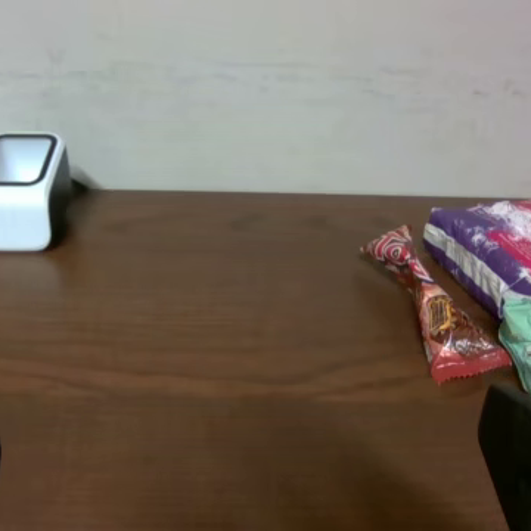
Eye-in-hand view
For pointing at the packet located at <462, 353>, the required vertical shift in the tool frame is down.
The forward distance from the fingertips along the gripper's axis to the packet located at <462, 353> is 8.2 in.
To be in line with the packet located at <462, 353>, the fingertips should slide 6.4 in to the right.
